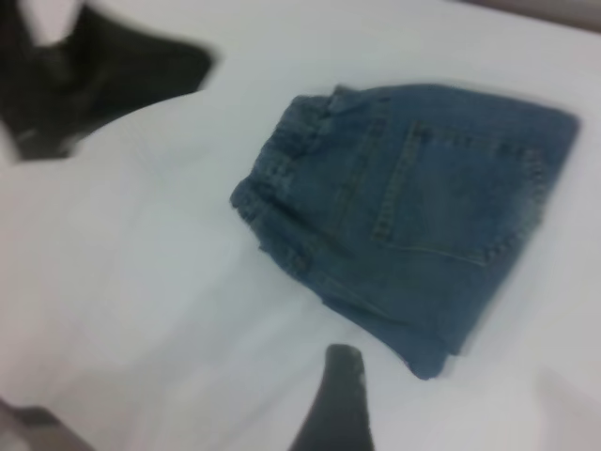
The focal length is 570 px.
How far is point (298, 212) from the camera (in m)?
0.585
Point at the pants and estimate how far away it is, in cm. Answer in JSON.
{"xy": [423, 216], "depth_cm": 53.4}
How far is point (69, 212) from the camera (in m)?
0.764
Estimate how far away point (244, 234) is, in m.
0.646
